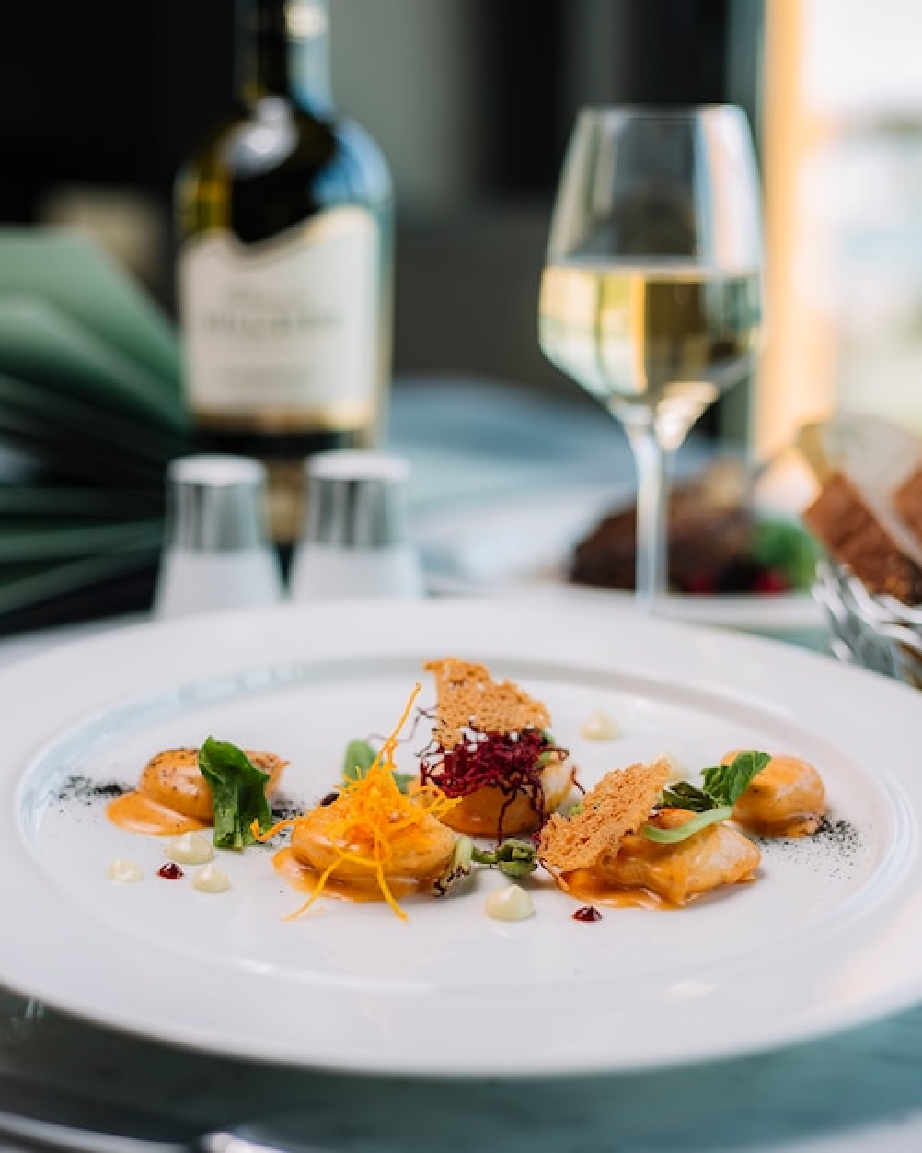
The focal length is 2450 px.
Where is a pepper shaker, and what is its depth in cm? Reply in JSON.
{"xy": [216, 538], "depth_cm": 93.1}
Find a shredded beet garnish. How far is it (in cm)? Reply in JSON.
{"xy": [492, 765], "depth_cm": 71.7}
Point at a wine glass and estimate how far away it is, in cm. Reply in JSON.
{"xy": [654, 282], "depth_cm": 95.3}
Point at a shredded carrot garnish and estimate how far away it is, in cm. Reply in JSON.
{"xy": [372, 818], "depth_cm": 67.9}
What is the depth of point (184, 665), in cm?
83.1
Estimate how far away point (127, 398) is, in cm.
108.7
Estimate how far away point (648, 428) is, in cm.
99.2
